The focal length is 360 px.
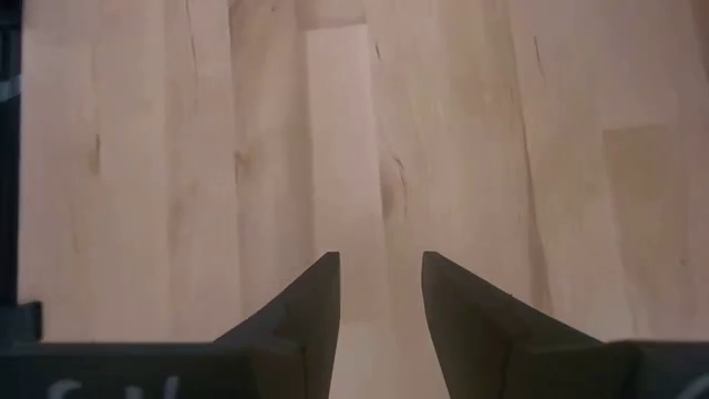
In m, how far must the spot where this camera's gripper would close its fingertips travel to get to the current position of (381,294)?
0.117

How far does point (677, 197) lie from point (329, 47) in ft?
0.766

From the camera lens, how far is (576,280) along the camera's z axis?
0.215 m

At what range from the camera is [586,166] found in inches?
8.61

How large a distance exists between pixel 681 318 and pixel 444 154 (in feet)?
0.553

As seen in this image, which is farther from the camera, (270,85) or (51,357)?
(270,85)

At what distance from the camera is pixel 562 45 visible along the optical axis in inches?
8.93

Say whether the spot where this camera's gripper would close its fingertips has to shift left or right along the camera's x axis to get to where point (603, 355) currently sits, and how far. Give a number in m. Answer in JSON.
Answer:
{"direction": "right", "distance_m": 0.019}

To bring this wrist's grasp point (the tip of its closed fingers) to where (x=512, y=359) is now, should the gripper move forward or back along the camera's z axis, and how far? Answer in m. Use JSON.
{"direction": "back", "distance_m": 0.050}

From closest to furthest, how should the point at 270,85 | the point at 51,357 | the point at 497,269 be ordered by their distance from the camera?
the point at 51,357 → the point at 497,269 → the point at 270,85

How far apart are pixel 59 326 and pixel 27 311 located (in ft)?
0.070

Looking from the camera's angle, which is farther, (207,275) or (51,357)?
(207,275)

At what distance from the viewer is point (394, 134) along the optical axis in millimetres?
228

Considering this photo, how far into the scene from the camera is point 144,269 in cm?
23.1

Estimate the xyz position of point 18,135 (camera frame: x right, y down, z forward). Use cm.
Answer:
(-22.7, -4.6, 24.5)

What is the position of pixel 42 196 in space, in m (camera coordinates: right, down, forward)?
(-0.206, -0.004, 0.240)

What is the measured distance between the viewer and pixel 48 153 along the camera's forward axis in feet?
0.795

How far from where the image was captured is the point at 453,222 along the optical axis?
0.220m

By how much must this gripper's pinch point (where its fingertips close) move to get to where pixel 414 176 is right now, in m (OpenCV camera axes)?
(0.030, -0.035, 0.115)

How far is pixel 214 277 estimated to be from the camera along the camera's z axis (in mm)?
227

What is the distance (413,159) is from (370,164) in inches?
1.07

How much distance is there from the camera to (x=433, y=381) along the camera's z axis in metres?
0.214

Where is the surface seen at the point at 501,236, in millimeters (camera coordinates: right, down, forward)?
(92, 21, 218)

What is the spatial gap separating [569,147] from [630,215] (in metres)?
0.054

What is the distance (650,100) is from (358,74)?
0.182 m

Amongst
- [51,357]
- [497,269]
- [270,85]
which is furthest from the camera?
[270,85]

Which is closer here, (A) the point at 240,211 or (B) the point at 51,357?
(B) the point at 51,357
